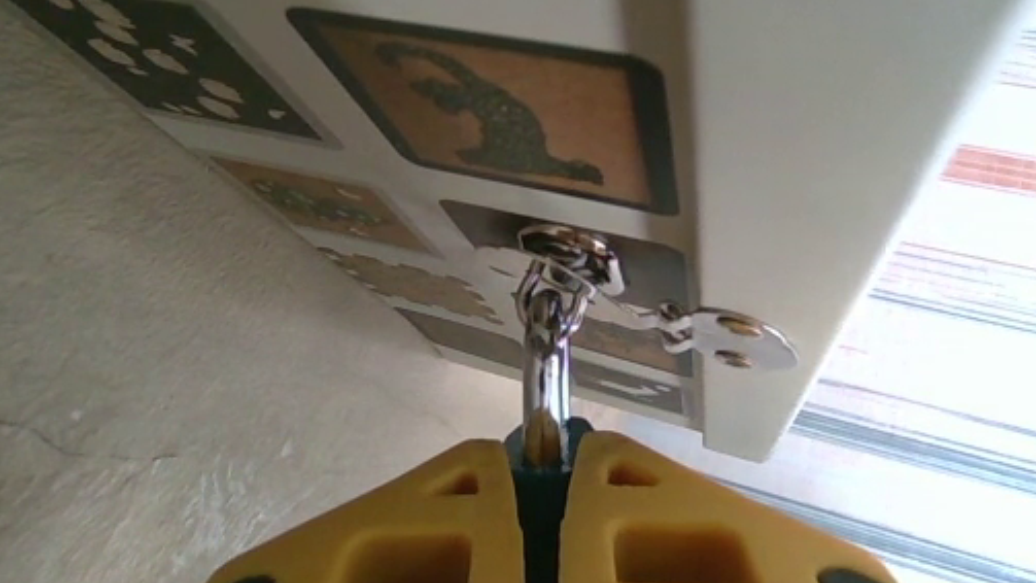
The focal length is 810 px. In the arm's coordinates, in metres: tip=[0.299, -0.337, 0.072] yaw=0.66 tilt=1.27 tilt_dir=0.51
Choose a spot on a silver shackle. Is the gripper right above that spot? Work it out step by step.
Silver shackle: pixel (540, 363)
Where the gripper would land: (153, 369)
Offset right in the picture ≈ 0.005 m
Offset up in the picture ≈ 0.014 m
Picture right, in the arm's axes = (cos(yaw), sin(yaw)) = (cos(0.66), sin(0.66)) = (0.790, 0.613)
Picture up, in the arm's axes = (-sin(yaw), cos(yaw)) = (-0.613, 0.790)
Move = offset right · picture right + offset up · picture up = 0.005 · (0.790, 0.613) + 0.014 · (-0.613, 0.790) = (-0.005, 0.014) m
Target = tip + move = (0.299, -0.337) + (-0.005, 0.014) = (0.294, -0.323) m
Distance to move = √((-0.005)² + 0.014²) = 0.015 m
Lined up (within 0.02 m)? 0.015 < 0.02, so yes
